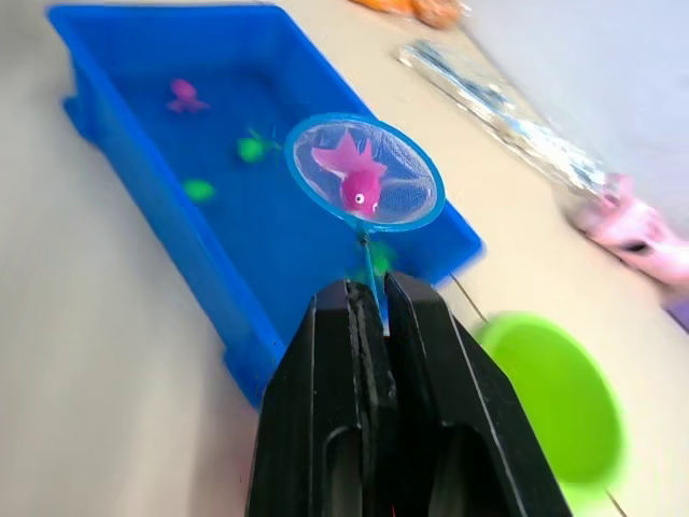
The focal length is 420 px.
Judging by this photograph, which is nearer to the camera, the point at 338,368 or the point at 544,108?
the point at 338,368

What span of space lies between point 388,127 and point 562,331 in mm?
181

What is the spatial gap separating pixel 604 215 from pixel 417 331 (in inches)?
21.29

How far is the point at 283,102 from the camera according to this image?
35.8cm

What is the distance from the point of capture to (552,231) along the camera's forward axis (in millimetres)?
491

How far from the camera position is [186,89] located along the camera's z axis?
0.307 metres

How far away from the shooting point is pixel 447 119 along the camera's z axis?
0.514m

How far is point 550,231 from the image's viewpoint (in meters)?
0.490

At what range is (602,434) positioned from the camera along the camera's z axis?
0.799ft

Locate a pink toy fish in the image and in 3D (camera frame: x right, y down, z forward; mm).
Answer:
(355, 179), at (5, -33, 184)

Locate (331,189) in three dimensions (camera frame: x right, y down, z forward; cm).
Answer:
(-0.6, -2.8, 17.8)

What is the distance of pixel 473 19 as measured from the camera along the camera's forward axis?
0.668 meters

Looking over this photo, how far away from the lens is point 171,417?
209 mm

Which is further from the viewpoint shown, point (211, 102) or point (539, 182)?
point (539, 182)

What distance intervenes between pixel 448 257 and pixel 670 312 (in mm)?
391

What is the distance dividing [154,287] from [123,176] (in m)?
0.075

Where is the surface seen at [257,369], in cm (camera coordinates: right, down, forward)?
(-4.3, 5.6, 20.7)

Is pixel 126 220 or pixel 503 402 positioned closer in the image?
pixel 503 402
